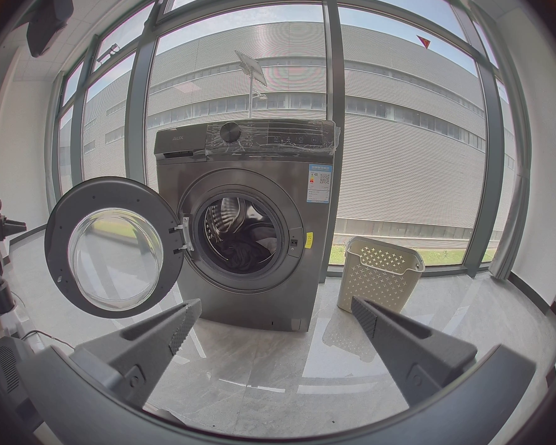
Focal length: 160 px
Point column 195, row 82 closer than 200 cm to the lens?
Yep.
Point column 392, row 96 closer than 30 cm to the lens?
Nope.
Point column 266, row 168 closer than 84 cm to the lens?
Yep.
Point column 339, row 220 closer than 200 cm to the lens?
Yep.
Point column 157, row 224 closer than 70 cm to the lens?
Yep.
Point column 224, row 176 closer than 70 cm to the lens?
Yep.
